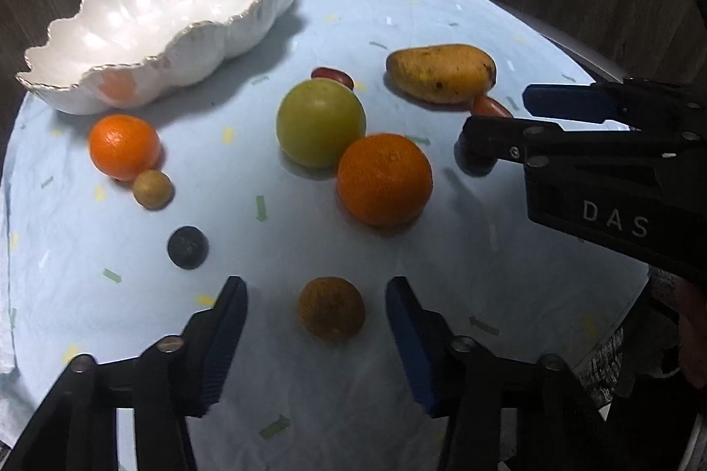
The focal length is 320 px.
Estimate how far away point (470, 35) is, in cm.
24.5
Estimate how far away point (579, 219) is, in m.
0.06
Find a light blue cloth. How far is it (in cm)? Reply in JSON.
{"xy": [352, 450], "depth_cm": 10.2}
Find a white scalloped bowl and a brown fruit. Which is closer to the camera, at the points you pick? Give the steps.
White scalloped bowl: pixel (141, 38), depth ≈ 28.0 cm
Brown fruit: pixel (330, 307), depth ≈ 11.9 cm
Comparison: 11.9 < 28.0
Closer to the camera: brown fruit
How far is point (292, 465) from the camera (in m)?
0.10
